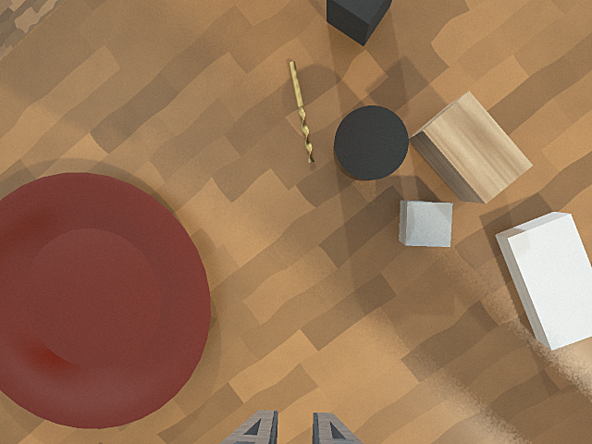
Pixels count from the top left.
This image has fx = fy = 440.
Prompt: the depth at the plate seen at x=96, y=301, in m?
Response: Approximately 0.298 metres

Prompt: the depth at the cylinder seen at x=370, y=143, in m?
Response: Approximately 0.232 metres

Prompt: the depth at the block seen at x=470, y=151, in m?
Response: Approximately 0.232 metres

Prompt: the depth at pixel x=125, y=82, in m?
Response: Approximately 0.288 metres

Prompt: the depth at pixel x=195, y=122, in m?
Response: Approximately 0.287 metres

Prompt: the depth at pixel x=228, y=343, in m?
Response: Approximately 0.297 metres

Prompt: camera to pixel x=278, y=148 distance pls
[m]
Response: Approximately 0.284 metres

